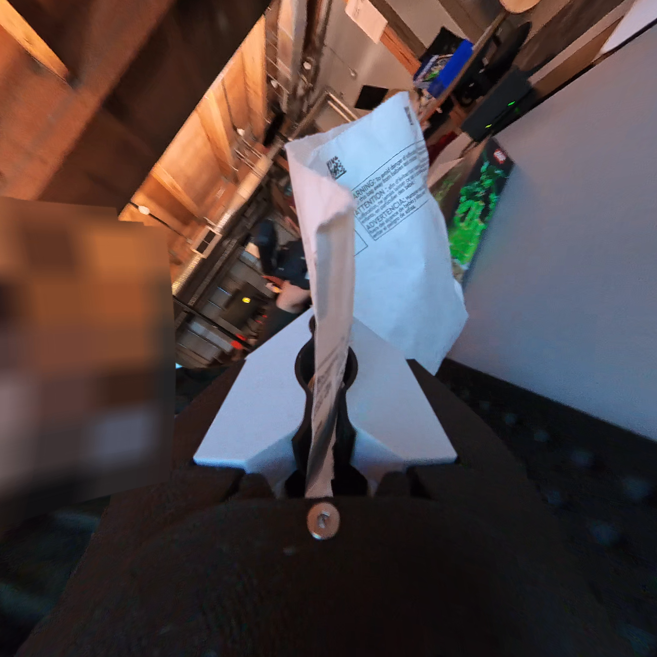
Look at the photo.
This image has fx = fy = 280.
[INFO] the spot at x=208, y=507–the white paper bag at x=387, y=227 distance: 13.3 cm
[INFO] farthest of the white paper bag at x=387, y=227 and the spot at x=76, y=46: the spot at x=76, y=46
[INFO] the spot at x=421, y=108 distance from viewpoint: 249.0 cm
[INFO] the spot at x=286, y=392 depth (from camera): 8.2 cm
